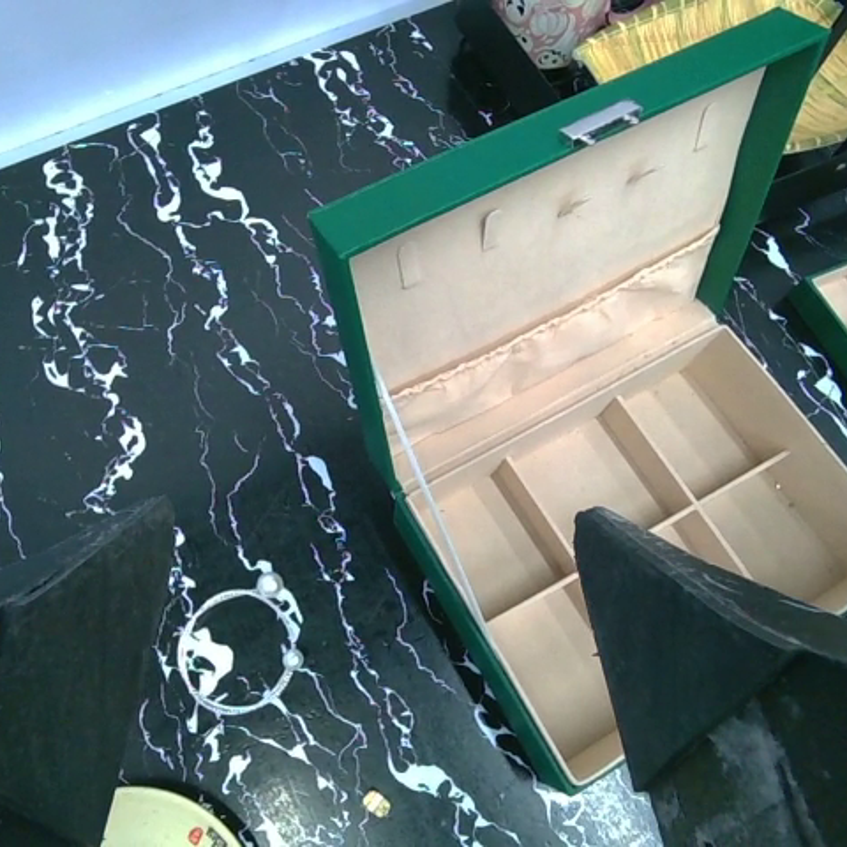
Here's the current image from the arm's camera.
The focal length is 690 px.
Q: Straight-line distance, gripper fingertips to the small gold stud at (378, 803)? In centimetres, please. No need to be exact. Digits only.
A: 29
